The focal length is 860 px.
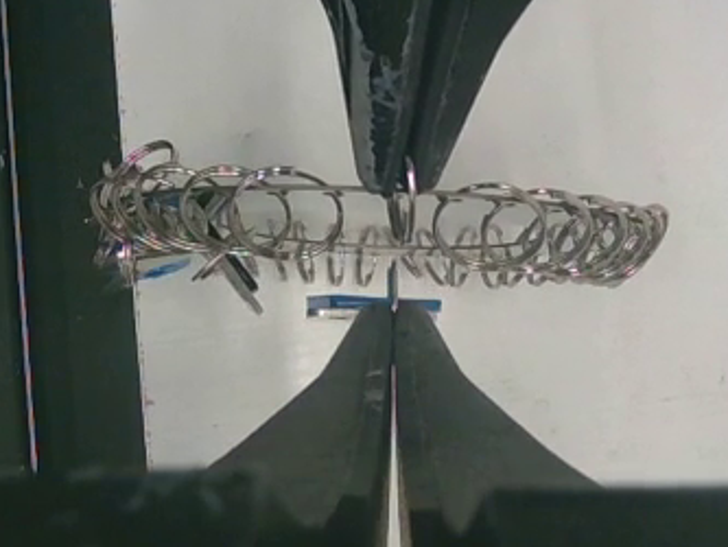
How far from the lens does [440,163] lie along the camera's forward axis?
0.479 feet

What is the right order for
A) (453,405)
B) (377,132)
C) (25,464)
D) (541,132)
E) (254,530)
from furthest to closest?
(541,132)
(25,464)
(377,132)
(453,405)
(254,530)

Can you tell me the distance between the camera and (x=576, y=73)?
0.339 metres

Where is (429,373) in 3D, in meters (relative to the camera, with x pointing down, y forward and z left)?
(0.013, 0.112, -0.009)

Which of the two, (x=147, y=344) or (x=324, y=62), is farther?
(x=324, y=62)

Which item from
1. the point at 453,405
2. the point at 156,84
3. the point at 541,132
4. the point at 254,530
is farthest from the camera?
the point at 541,132

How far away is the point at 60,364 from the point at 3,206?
0.056 meters

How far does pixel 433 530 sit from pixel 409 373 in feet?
0.234

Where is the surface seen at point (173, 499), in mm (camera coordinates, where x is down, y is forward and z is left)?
(9, 34, 7)

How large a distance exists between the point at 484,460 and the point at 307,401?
2.6cm

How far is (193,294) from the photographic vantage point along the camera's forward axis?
0.985ft

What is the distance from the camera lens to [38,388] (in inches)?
11.34

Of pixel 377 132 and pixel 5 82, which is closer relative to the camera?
pixel 377 132

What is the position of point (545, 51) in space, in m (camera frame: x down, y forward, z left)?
(-0.090, 0.337, -0.073)

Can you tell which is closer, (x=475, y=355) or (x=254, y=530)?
(x=254, y=530)

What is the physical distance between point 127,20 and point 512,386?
194 millimetres

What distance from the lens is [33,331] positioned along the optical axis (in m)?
0.289

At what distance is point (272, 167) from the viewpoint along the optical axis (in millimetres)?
310

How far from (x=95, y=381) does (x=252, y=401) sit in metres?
0.053

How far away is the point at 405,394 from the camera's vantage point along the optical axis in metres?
0.104

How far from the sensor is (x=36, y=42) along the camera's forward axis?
296 mm

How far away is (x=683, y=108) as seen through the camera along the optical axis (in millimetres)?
349

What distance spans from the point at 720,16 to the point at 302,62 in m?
0.185
